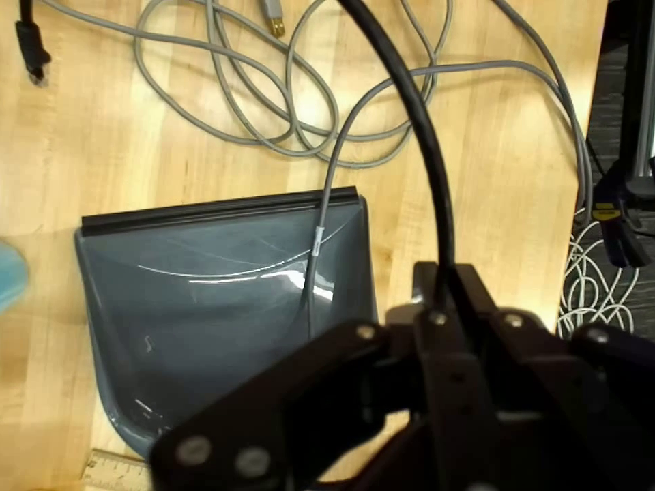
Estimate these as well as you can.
Along the camera's viewing axis, how much farther is the surface at (190, 73) than the surface at (589, 373)? A rough figure will do. Answer in a sentence.
Answer: The additional distance from the camera to the surface at (190, 73), beyond the surface at (589, 373), is 322 mm.
Along the viewing direction, how far away is the surface at (215, 294)? A rough figure will do. Answer in a sentence.
Answer: The range from the camera to the surface at (215, 294) is 428 mm.
Between the surface at (619, 419) and the surface at (240, 240), which is nearer the lens? Answer in a sentence.
Answer: Depth-wise, of the surface at (240, 240) and the surface at (619, 419), the nearer is the surface at (619, 419).
Estimate how far from the lens the surface at (634, 224) is. A rough figure will do. Answer in a sentence.
Answer: The surface at (634, 224) appears at a camera distance of 683 mm.
Guess how far the surface at (244, 102) is from the lens. A rough figure will do. Answer in a sentence.
Answer: The range from the camera to the surface at (244, 102) is 426 mm.
I'm wondering how far the surface at (589, 373) is from the surface at (634, 224). A rough figure will do. Answer in a sentence.
Answer: The surface at (634, 224) and the surface at (589, 373) are 704 mm apart.
Q: distance between the surface at (244, 102) and the surface at (215, 294)? A rough figure will do. Answer in a sentence.
Answer: From the surface at (244, 102) to the surface at (215, 294) it is 164 mm.
